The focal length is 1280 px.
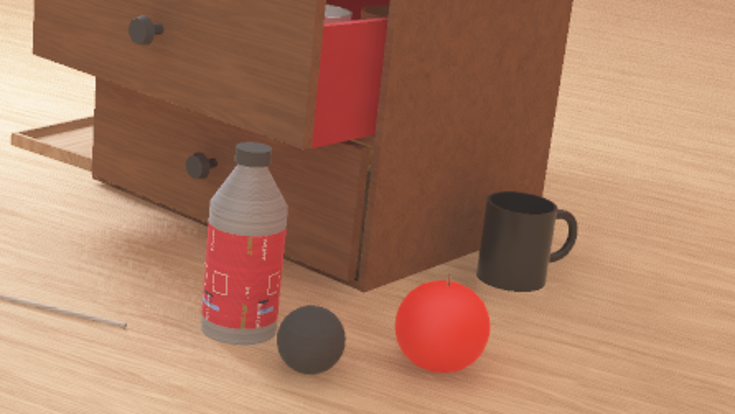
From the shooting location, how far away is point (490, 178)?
136.8 centimetres

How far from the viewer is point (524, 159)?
4.637 ft

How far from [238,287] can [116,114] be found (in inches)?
15.84

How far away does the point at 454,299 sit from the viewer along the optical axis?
1.068 m

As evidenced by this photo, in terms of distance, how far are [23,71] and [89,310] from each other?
0.854 meters

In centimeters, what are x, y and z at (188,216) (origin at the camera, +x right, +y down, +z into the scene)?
(-19.1, 1.1, 139.1)

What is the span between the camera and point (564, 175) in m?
1.702

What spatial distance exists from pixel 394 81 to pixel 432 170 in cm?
12.8

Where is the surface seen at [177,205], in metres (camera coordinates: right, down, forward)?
(-0.202, -0.002, 1.381)

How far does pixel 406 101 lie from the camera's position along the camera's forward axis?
1.210m

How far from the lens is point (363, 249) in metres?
1.237

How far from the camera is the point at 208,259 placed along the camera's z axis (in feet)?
3.618

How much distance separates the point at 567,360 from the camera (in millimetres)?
1147

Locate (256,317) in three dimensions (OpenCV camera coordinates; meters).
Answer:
(-0.095, 0.094, 1.105)

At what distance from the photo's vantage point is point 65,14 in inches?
51.52
